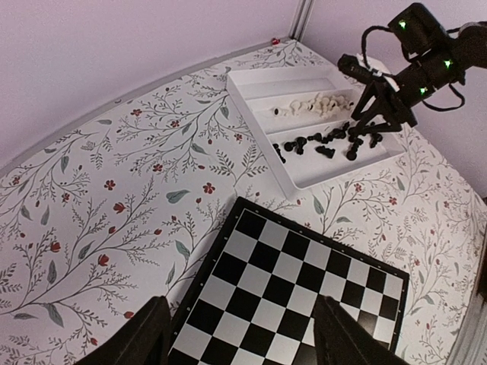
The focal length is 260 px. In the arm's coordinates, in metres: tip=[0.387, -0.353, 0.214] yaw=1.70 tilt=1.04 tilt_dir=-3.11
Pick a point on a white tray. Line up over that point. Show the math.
White tray: at (256, 90)
Spot straight below the gripper: (212, 322)
Offset right in the picture ~ 0.059 m
Offset up in the picture ~ 0.395 m
Picture right, in the arm's axes = (cos(yaw), sin(yaw)) = (cos(1.70), sin(1.70)) = (-0.129, 0.992)
Picture up, in the arm's axes = (-sin(yaw), cos(yaw)) = (-0.992, -0.129)
Move = offset right * picture right + offset up * picture up = 0.059 * (-0.129, 0.992) + 0.395 * (-0.992, -0.129) = (-0.399, 0.008) m
Goal = tip + move = (0.387, -0.353) + (-0.399, 0.008) = (-0.012, -0.345) m
Distance to move = sqrt((-0.399)**2 + 0.008**2) = 0.399 m
Lined up before moving (within 0.02 m)? 0.399 >= 0.02, so no
